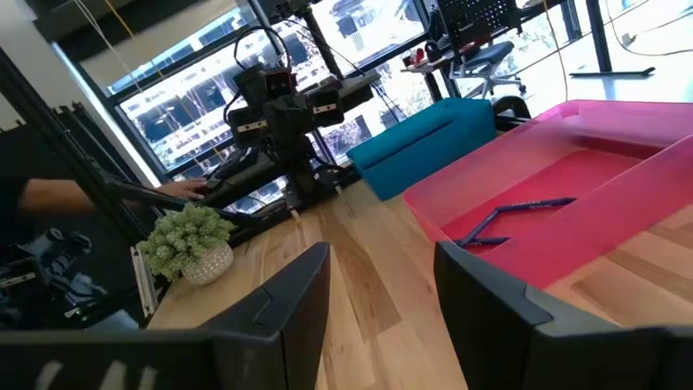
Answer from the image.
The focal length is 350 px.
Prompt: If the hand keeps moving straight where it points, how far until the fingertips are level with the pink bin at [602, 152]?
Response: Estimated 330 millimetres.

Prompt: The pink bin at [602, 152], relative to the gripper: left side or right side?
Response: Right, that's it.

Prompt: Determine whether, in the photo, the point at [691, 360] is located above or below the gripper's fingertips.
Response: In the photo, the point at [691, 360] is below the gripper's fingertips.

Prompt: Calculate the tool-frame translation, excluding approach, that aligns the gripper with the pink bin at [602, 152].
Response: Move 298 millimetres right and 45 millimetres down.

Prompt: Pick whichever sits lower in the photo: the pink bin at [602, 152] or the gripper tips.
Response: In the photo, the gripper tips appear lower than the pink bin at [602, 152].

